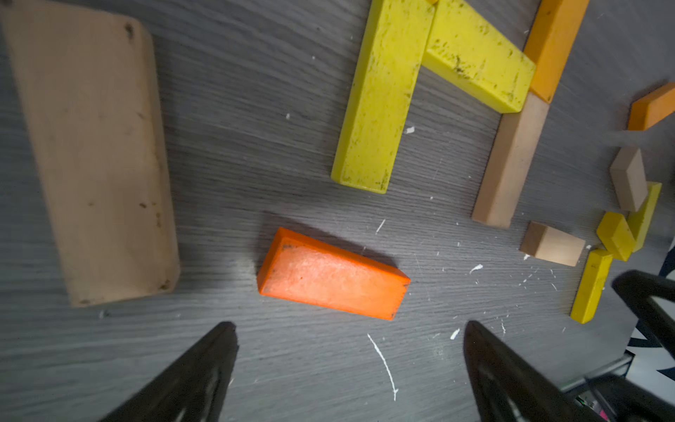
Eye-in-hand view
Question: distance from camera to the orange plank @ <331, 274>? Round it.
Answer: roughly 12 cm

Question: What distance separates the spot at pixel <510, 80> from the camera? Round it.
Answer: roughly 15 cm

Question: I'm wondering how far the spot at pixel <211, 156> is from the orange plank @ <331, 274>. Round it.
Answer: roughly 8 cm

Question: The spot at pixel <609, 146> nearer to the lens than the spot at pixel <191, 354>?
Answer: nope

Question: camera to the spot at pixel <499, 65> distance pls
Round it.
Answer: roughly 14 cm

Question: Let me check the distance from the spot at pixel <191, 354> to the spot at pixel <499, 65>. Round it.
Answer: roughly 20 cm

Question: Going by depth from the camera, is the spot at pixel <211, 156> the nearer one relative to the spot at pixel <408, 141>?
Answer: yep

